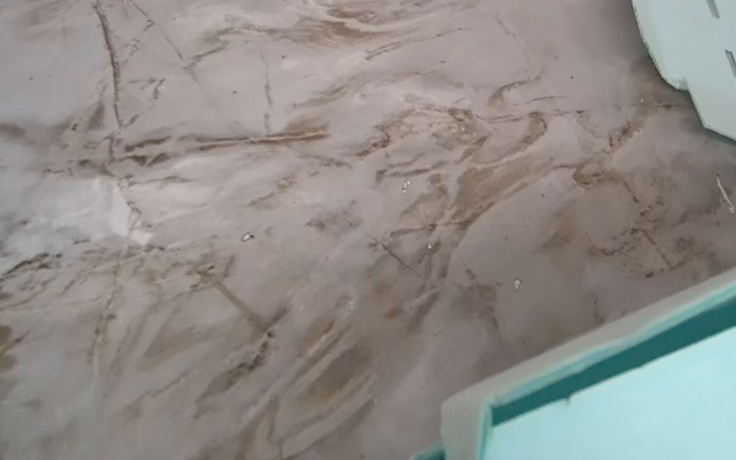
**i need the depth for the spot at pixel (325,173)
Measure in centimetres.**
26.5 cm

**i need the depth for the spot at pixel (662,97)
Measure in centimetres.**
29.3 cm

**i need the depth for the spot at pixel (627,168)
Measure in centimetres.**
27.1 cm

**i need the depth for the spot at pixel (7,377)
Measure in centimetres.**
22.6 cm

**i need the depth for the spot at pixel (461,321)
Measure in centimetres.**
23.6 cm

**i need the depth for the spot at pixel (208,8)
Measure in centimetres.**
30.9 cm

